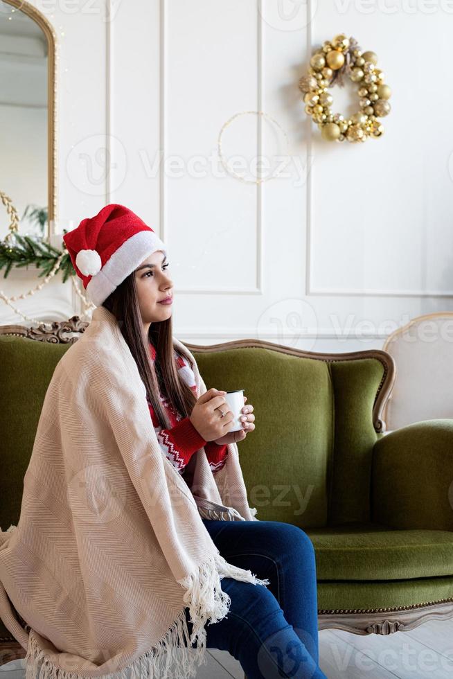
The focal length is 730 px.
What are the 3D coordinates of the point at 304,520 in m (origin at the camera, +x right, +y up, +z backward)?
(0.22, -0.51, -2.06)

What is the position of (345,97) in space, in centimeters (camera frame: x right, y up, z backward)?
(51, 104, -315)

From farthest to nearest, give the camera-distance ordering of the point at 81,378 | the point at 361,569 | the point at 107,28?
1. the point at 107,28
2. the point at 361,569
3. the point at 81,378

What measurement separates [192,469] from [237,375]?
539 mm

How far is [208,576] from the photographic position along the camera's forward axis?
4.27ft

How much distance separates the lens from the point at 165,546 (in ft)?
4.32

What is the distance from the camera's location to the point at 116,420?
1361mm

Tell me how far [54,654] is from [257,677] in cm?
38

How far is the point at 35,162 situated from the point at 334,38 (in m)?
1.38

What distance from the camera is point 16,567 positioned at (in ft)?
4.59

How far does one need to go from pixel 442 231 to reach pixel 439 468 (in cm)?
170

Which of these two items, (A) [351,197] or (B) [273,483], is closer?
(B) [273,483]

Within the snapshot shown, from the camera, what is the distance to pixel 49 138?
274 centimetres

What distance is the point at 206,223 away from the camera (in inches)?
117

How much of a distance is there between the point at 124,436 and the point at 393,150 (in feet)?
7.68

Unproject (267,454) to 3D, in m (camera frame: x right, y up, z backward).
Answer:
(0.12, -0.32, -2.07)

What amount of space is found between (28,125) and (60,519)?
1.77 m

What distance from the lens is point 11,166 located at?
269cm

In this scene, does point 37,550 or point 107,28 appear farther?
point 107,28

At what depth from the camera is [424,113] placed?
3301mm

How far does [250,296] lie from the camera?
3031 mm

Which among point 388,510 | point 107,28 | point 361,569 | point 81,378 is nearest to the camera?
point 81,378
